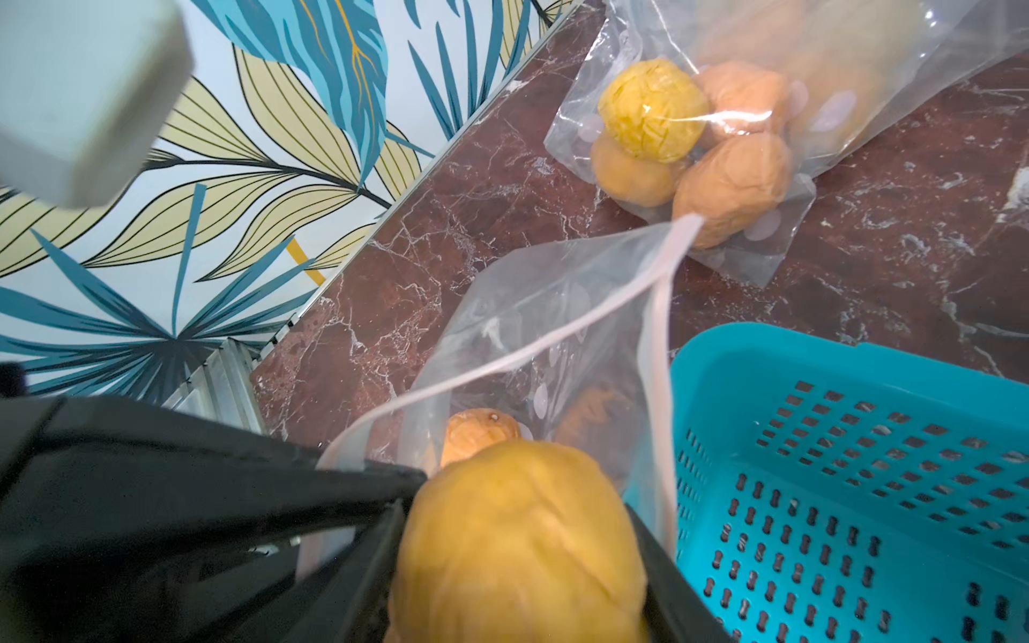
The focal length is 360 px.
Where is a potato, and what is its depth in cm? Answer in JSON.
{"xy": [517, 578], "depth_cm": 6.4}
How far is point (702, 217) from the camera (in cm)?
24.1
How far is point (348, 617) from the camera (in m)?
0.062
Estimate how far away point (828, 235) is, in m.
0.266
